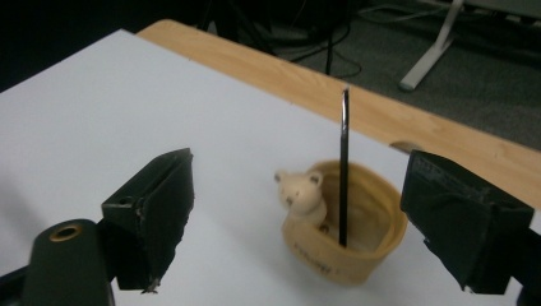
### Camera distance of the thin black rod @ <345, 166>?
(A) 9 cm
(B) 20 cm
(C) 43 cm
(B)

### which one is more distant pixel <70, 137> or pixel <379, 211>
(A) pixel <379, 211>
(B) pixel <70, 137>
(B)

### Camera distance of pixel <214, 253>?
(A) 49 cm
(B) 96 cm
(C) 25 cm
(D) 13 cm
(C)

